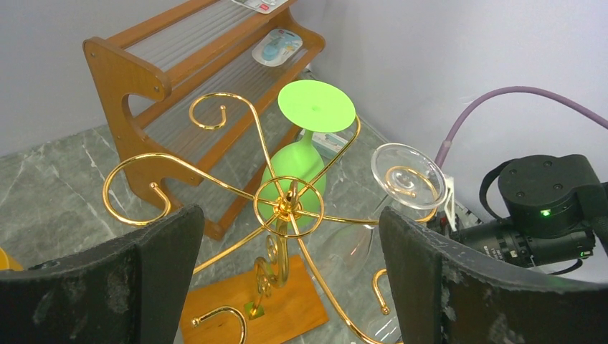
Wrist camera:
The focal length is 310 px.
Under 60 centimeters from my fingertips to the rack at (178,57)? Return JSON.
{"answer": true}
